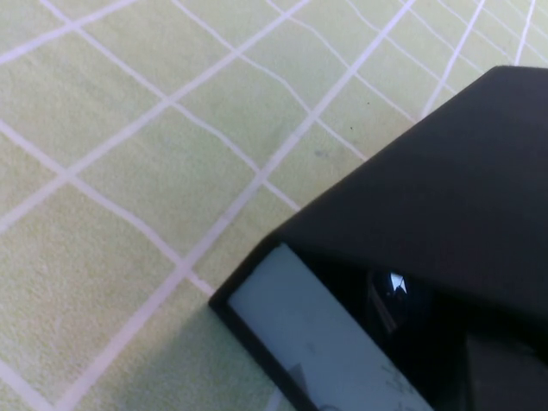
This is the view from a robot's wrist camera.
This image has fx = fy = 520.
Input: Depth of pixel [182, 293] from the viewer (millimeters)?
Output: 134
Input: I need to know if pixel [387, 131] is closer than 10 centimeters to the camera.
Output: No
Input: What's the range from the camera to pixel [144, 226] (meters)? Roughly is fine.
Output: 0.14
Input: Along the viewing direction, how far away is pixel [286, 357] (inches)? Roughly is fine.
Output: 5
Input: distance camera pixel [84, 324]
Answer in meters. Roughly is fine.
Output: 0.12
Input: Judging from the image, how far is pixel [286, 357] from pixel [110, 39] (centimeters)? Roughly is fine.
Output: 12
